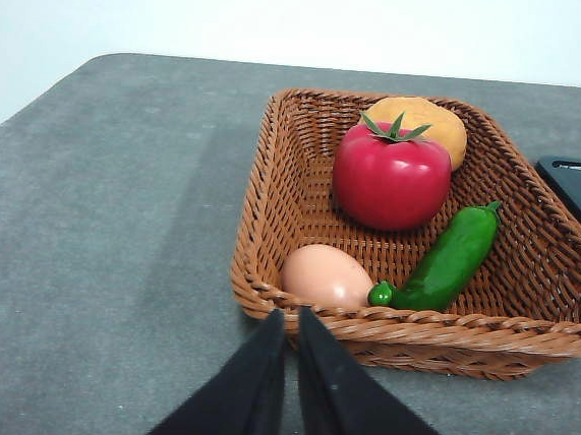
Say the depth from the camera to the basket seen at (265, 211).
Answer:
Roughly 10.4 inches
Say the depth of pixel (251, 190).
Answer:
Roughly 11.1 inches
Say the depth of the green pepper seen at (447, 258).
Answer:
Roughly 10.8 inches
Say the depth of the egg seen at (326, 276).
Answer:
Roughly 9.5 inches
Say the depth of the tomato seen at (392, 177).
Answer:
Roughly 11.5 inches
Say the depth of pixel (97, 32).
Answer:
Roughly 26.5 inches
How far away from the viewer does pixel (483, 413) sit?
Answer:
Roughly 9.3 inches
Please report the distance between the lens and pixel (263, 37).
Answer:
Roughly 26.7 inches
